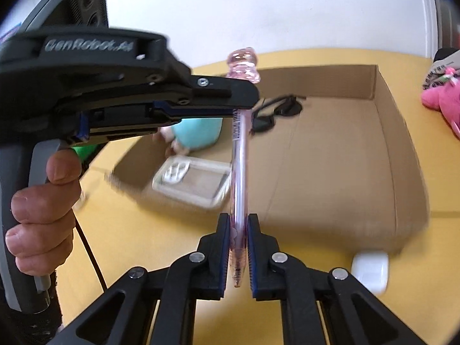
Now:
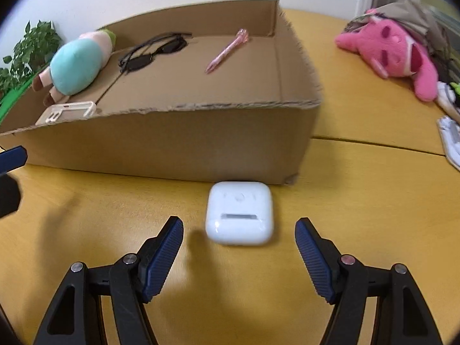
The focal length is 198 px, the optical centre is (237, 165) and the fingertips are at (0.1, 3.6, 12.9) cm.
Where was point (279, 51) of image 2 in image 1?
[381, 116]
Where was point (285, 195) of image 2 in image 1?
[397, 259]
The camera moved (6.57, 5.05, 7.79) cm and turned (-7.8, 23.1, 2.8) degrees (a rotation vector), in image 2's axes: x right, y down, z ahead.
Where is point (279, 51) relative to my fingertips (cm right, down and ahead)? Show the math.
Same point in image 1: (381, 116)
Lens distortion: too large to triangulate
Depth by eye ≈ 24.7 cm
Right of the camera ≈ 6.0 cm
Down from the camera ≈ -16.6 cm
Offset = (right, down, depth) - fingertips = (6.0, -16.6, 24.7) - (0.1, 3.6, 12.9) = (5.9, -20.2, 11.8) cm
If I closed now, would that point be between the fingertips? no
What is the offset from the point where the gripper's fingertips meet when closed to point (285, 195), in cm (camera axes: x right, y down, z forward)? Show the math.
Same point in image 1: (397, 259)
Lens distortion: too large to triangulate
Depth by eye ≈ 14.6 cm
Right of the camera = (x - centre x) * depth / focal length = (285 - 237) * 14.6 / 198 = 3.5 cm
Down from the camera = (y - centre y) * depth / focal length = (195 - 165) * 14.6 / 198 = 2.2 cm
Offset = (right, down, depth) - fingertips = (3.5, 2.2, 14.6) - (0.1, 3.6, 12.9) = (3.4, -1.4, 1.7) cm
If I closed now, would that point be between the fingertips? no
